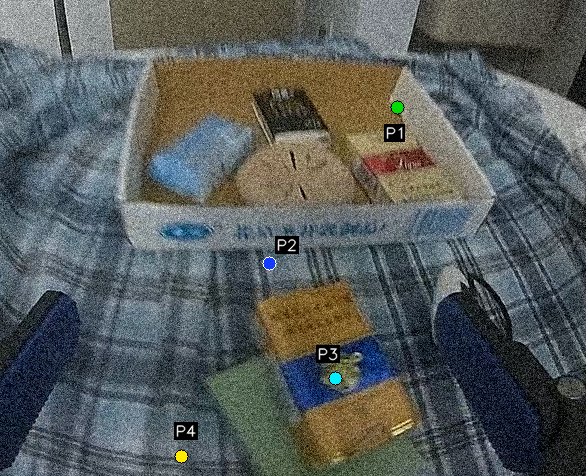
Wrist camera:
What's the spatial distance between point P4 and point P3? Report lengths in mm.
80
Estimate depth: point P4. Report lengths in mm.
178
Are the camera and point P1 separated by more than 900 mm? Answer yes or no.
no
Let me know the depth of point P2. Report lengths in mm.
264
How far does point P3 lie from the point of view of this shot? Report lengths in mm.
190
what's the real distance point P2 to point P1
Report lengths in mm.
225
